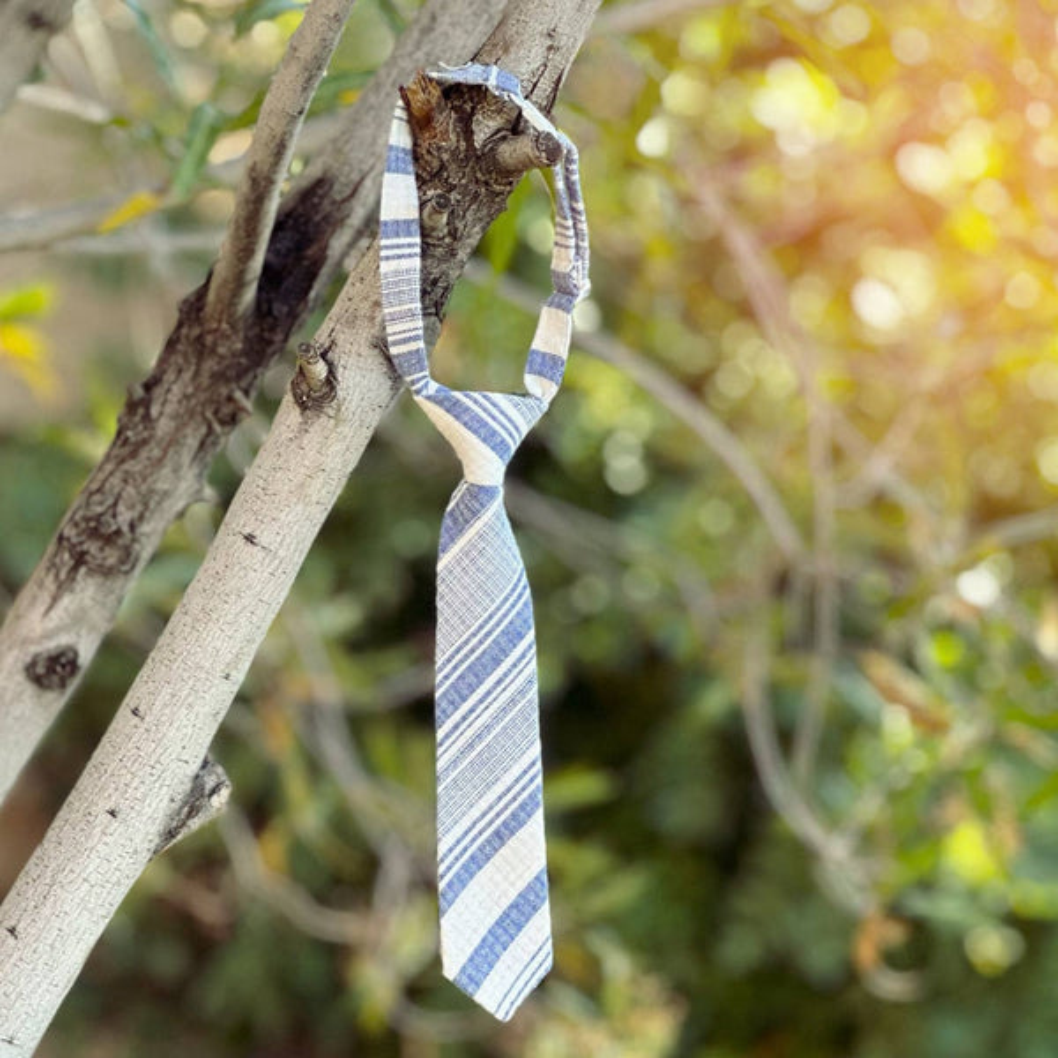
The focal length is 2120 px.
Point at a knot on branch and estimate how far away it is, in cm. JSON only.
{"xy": [198, 804], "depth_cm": 94.2}
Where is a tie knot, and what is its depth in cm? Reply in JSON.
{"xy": [482, 427], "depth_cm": 91.6}
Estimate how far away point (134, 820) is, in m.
0.917
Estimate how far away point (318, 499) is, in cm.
91.4
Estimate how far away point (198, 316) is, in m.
1.075
